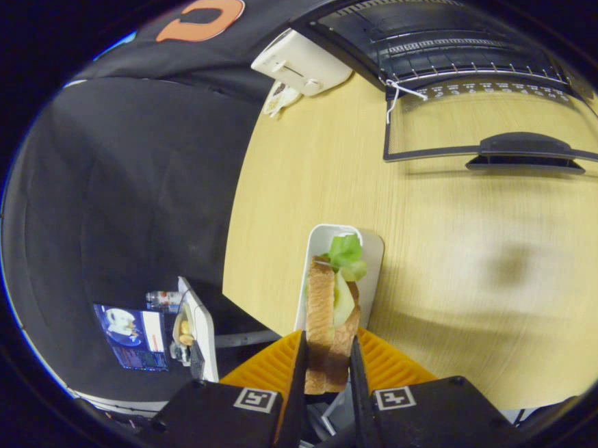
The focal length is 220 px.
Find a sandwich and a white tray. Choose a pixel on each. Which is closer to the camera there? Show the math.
Sandwich: pixel (327, 327), depth ≈ 12.4 cm
White tray: pixel (327, 231), depth ≈ 23.8 cm
Comparison: 12.4 < 23.8
Closer to the camera: sandwich
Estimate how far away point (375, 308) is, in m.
0.225
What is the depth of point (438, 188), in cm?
19.5
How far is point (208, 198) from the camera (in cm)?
90.0
